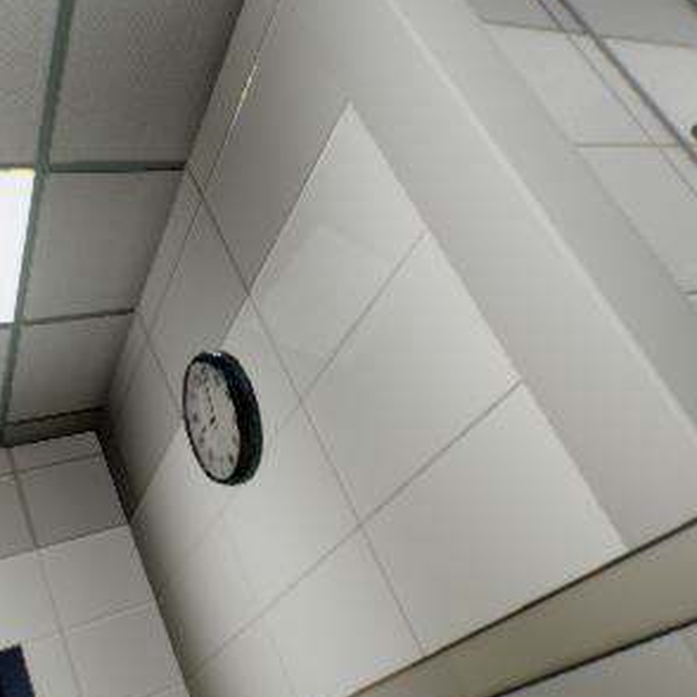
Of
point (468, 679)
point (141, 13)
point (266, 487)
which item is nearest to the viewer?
point (468, 679)

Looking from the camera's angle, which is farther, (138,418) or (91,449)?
(91,449)

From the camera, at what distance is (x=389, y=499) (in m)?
2.40

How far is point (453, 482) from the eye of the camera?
2.15 m

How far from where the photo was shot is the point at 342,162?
236 cm

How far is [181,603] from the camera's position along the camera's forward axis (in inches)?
158

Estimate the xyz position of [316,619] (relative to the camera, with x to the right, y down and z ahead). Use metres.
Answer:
(-0.13, 1.06, 2.87)

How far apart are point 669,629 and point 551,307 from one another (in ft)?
2.40

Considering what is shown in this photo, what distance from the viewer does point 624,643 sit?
170 centimetres

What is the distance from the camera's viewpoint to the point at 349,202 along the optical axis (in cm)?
236

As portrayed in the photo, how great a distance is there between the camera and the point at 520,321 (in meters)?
1.85

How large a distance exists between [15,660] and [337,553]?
226 cm

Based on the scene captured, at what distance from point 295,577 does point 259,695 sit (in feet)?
2.74

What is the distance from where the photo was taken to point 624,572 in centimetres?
167

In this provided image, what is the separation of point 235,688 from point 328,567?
130 centimetres

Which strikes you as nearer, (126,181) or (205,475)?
(126,181)

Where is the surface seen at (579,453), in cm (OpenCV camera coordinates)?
(52, 25, 176)

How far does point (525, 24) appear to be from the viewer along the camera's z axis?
2.41 meters

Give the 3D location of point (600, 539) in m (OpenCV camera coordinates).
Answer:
(0.58, 0.45, 1.78)

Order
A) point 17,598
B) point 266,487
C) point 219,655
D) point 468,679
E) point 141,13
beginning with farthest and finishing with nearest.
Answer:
point 17,598 → point 219,655 → point 266,487 → point 141,13 → point 468,679

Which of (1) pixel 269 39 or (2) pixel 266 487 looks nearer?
(1) pixel 269 39

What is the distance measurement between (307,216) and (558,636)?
1487mm

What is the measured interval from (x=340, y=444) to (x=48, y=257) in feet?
5.36
